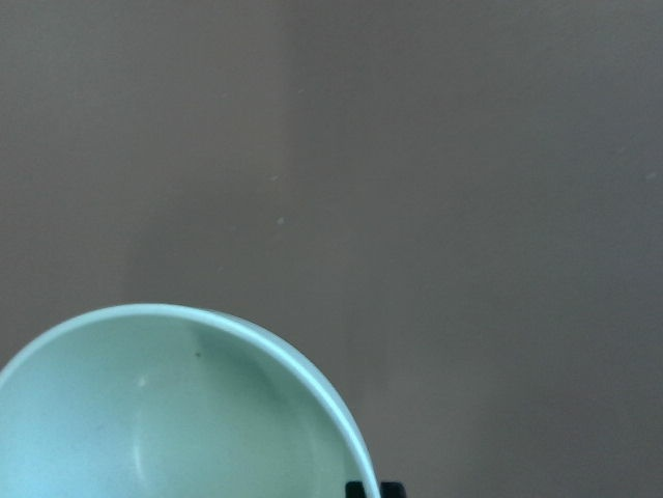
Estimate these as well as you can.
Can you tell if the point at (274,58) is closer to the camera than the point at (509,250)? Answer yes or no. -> No.
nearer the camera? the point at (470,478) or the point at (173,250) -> The point at (470,478).
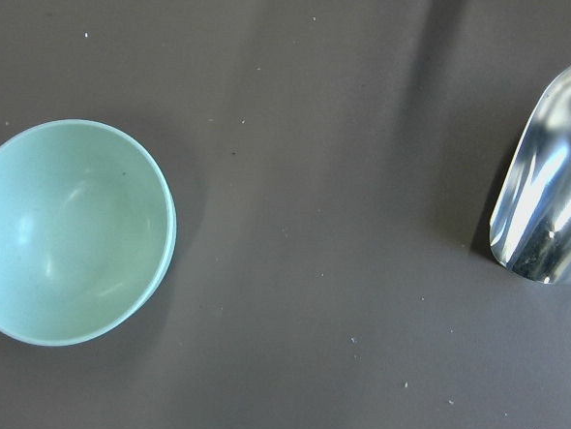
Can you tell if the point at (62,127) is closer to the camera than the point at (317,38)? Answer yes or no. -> Yes.
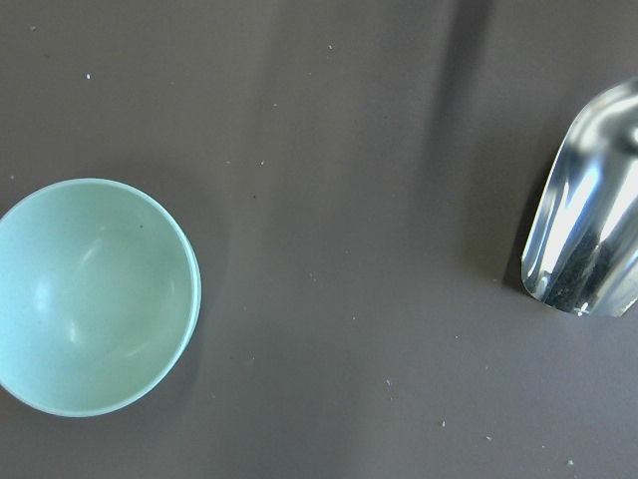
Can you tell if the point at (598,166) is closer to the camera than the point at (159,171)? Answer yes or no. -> Yes.
